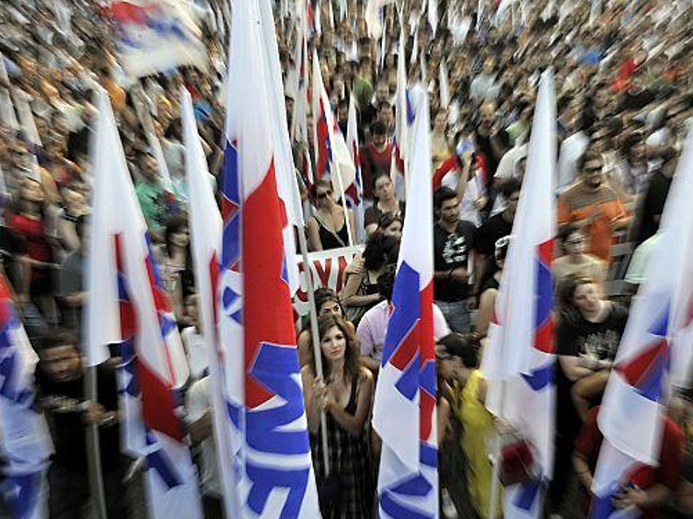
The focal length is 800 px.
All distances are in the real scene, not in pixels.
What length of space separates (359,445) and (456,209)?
2.31 m

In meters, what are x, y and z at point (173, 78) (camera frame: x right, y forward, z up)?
(-2.25, 10.38, 2.37)

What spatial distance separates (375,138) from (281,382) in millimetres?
5441

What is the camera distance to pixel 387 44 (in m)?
14.2

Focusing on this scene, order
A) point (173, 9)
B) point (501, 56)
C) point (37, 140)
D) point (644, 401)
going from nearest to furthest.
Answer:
1. point (644, 401)
2. point (173, 9)
3. point (37, 140)
4. point (501, 56)

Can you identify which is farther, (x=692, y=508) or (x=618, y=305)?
(x=618, y=305)

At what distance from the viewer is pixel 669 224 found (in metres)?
3.10

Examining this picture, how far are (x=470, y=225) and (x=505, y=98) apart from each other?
5.44 meters

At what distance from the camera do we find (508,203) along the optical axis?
19.0 feet

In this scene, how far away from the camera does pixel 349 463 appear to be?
3.91m

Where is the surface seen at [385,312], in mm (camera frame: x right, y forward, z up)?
(232, 4809, -322)

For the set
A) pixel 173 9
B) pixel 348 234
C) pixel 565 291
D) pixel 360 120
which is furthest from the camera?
pixel 360 120

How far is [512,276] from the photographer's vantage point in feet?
11.5

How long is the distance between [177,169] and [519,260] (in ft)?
17.2

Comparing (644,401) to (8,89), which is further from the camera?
(8,89)

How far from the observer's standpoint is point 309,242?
6.37 meters

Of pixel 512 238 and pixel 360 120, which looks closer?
pixel 512 238

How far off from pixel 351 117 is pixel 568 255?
3664 millimetres

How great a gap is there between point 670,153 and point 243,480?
16.6ft

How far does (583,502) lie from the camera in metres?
3.91

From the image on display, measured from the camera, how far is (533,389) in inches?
139

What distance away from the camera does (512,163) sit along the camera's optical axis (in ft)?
24.3

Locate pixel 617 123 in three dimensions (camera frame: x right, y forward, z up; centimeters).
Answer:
(269, 797, 135)
